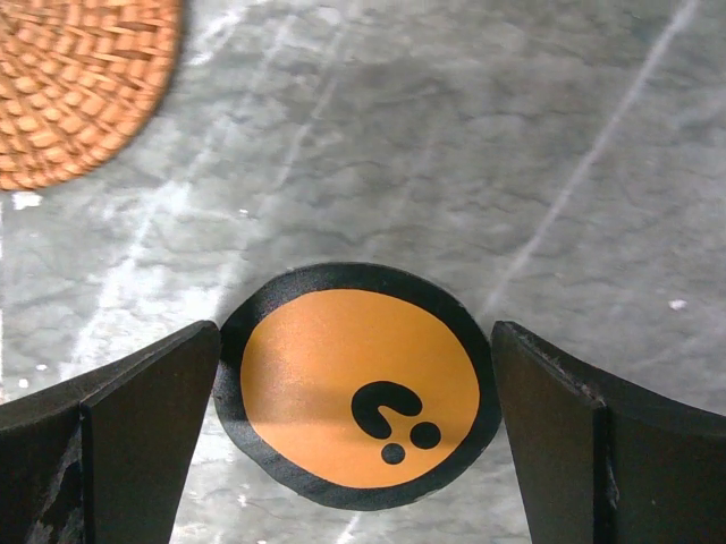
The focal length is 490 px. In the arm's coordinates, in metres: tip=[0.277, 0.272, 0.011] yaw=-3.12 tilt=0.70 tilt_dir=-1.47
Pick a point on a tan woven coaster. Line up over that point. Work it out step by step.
Tan woven coaster: pixel (25, 79)
Spot straight below the gripper: (354, 330)
Error right in the image: about -0.091 m
Error up in the image: about 0.074 m
Image right, in the arm's axes = (cos(yaw), sin(yaw)) = (cos(-3.12), sin(-3.12)) = (-1.000, -0.022)
Image up, in the arm's axes = (-sin(yaw), cos(yaw)) = (0.022, -1.000)
Move = error right * image right + error up * image up = -0.091 * (-1.000, -0.022) + 0.074 * (0.022, -1.000) = (0.093, -0.072) m
Target = tip + move = (0.277, 0.272) + (0.093, -0.072) = (0.370, 0.200) m
Distance to move = sqrt(0.093^2 + (-0.072)^2) = 0.118 m
Lined up to begin with (within 0.02 m)? 0.118 >= 0.02, so no
